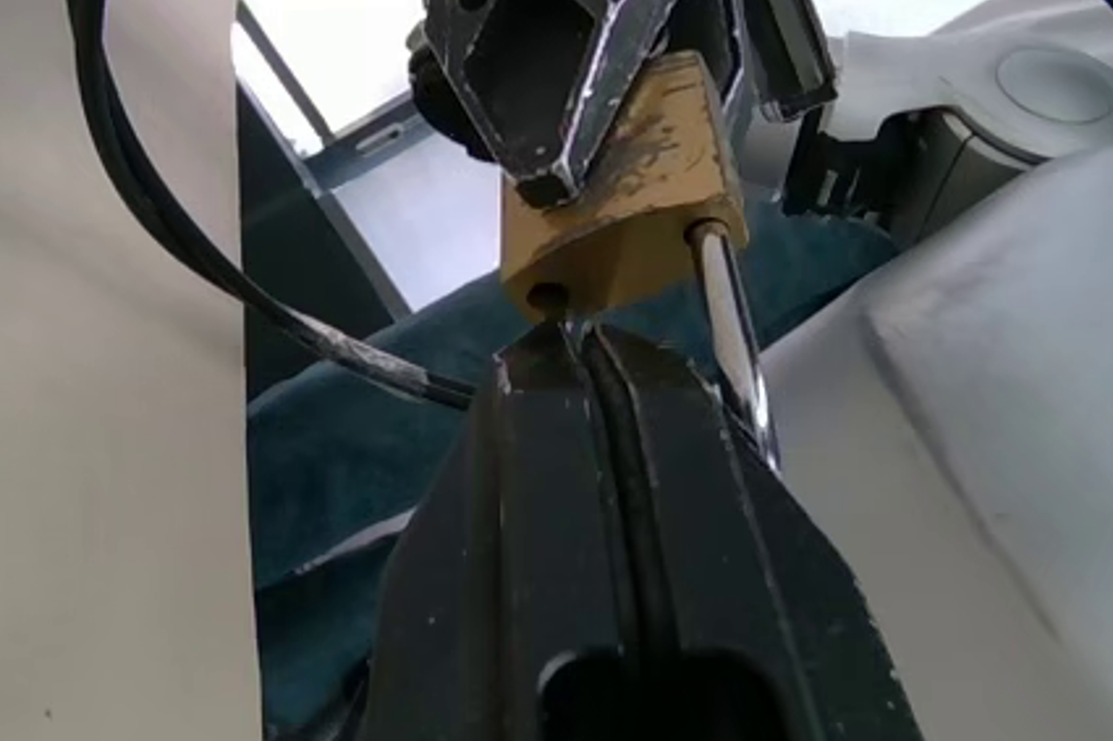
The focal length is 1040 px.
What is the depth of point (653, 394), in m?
0.082
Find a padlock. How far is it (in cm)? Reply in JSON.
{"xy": [608, 210], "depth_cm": 10.0}
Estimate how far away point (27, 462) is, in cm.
21.7
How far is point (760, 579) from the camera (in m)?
0.064
